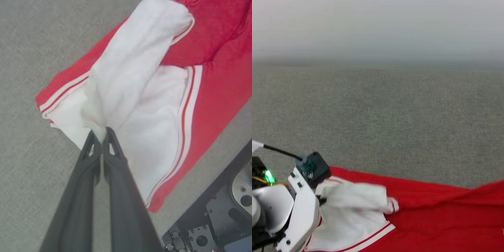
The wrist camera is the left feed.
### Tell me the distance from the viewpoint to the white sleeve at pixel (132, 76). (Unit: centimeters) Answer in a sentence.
The white sleeve at pixel (132, 76) appears at a camera distance of 17.1cm.

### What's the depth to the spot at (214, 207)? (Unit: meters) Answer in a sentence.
From the viewpoint of this photo, the spot at (214, 207) is 0.461m away.

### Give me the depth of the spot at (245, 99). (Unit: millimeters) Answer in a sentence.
From where the picture was taken, the spot at (245, 99) is about 218mm away.

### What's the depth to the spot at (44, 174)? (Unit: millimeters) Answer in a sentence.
The camera is separated from the spot at (44, 174) by 208mm.

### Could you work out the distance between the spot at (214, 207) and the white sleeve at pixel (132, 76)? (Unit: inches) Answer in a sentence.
From the spot at (214, 207) to the white sleeve at pixel (132, 76) it is 17.6in.

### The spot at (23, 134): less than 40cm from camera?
yes

